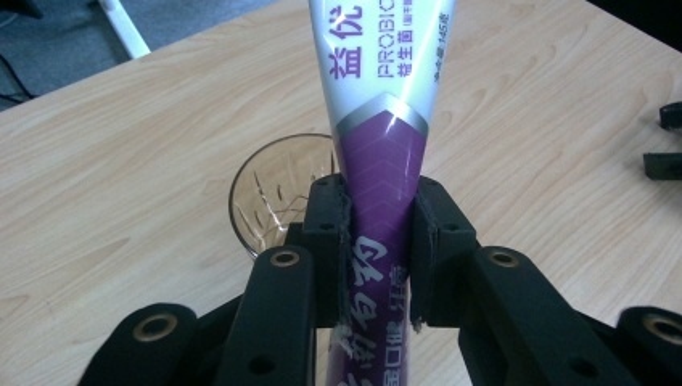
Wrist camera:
Input: how far the cup seen at (x=277, y=188) from the spot at (x=95, y=110)
Output: The estimated distance from the spot at (x=95, y=110) to the cup seen at (x=277, y=188) is 233 millimetres.
Input: how far the spot at (x=573, y=208) from the spot at (x=475, y=312)
Output: The estimated distance from the spot at (x=475, y=312) to the spot at (x=573, y=208) is 265 millimetres.
Input: how far the spot at (x=100, y=23) from the spot at (x=566, y=195)
Output: The estimated distance from the spot at (x=566, y=195) to the spot at (x=100, y=23) is 1679 millimetres.
Input: how far the spot at (x=20, y=243) from the spot at (x=639, y=52)
Output: The estimated distance from the spot at (x=639, y=52) to the spot at (x=20, y=243) is 612 millimetres.
Input: Distance of the spot at (x=95, y=110) from camera < 200 millimetres?
Output: nope
Input: the depth at the cup seen at (x=277, y=188)?
Output: In this image, the depth of the cup seen at (x=277, y=188) is roughly 220 millimetres.
